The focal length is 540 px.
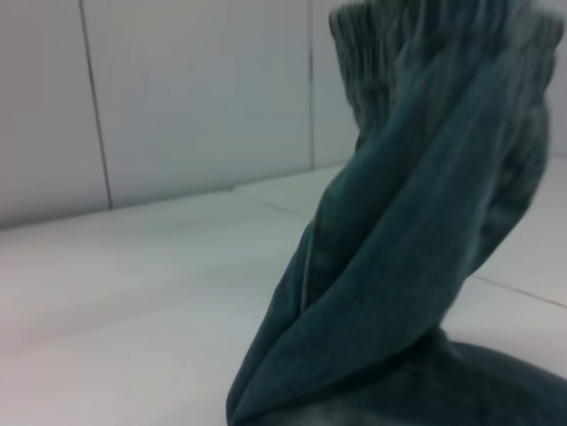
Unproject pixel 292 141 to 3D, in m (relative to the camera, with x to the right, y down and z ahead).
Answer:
(0.017, -0.133, 1.000)

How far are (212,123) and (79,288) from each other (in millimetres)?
422

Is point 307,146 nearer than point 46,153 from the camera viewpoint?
No

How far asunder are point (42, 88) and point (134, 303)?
15.72 inches

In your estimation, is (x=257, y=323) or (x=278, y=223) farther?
(x=278, y=223)

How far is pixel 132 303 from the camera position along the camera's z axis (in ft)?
1.705

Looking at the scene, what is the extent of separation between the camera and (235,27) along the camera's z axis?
87.8 cm

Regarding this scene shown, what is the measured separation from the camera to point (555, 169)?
99.8cm

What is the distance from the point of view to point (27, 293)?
0.557 meters

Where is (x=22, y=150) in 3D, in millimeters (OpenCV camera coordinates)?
(-365, -88, 764)

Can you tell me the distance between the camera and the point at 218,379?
389 mm

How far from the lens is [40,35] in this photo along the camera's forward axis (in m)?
0.734

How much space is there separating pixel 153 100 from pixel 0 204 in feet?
0.867

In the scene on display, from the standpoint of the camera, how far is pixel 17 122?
75.0 cm

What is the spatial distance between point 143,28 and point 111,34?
0.048 meters

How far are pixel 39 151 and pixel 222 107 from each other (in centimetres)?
29.0

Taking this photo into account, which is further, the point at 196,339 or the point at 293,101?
the point at 293,101

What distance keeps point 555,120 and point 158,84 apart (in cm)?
76.8

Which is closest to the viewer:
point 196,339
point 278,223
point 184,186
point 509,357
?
point 509,357

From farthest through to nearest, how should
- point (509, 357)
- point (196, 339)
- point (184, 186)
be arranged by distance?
point (184, 186)
point (196, 339)
point (509, 357)

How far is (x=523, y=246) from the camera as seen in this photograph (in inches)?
24.30

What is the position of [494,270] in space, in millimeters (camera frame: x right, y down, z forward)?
(216, 59, 552)

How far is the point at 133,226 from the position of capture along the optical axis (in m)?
0.761
